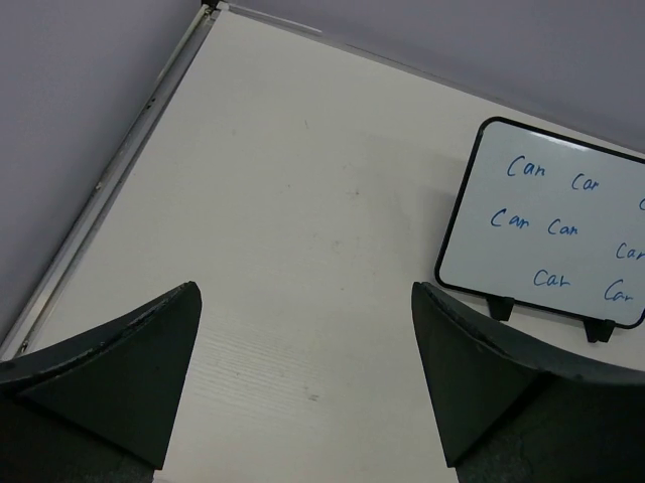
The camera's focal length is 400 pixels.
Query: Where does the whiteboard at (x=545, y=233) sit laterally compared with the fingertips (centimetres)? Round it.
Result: 28 centimetres to the right.
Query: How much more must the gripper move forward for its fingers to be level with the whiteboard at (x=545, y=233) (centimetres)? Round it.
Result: 24 centimetres.
